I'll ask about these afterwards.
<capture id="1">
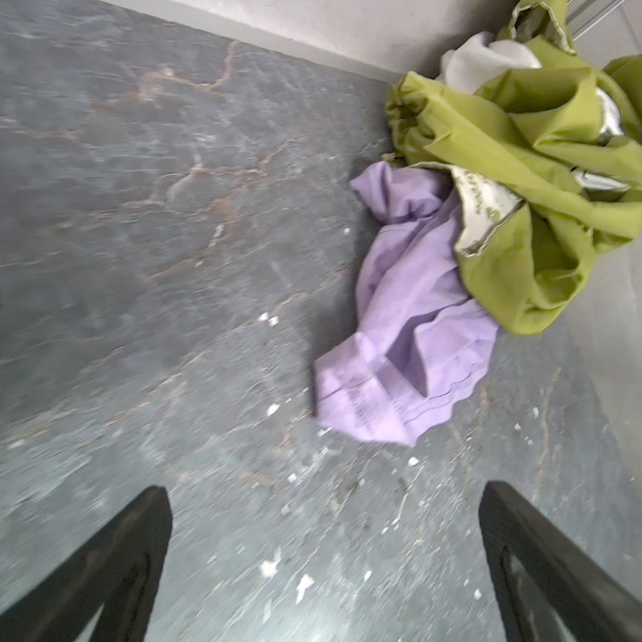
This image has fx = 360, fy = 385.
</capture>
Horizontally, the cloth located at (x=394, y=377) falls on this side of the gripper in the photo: right
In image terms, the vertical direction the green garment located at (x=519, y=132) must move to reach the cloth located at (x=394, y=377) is down.
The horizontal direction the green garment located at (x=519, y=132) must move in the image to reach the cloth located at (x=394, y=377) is left.
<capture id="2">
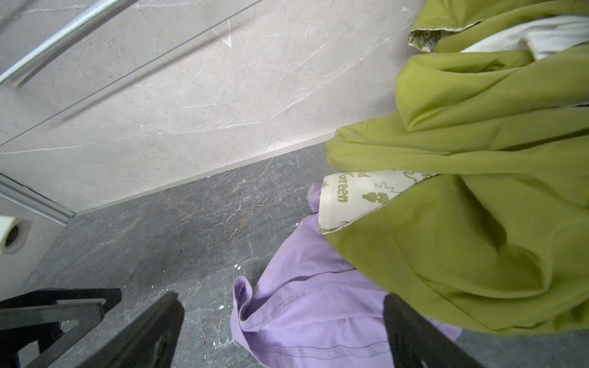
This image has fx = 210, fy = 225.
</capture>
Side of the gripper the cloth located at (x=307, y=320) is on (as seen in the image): right
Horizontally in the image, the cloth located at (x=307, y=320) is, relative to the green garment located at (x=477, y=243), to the left.
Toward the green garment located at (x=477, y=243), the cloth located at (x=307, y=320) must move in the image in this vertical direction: up.
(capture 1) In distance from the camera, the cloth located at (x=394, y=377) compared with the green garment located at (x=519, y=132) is closer.
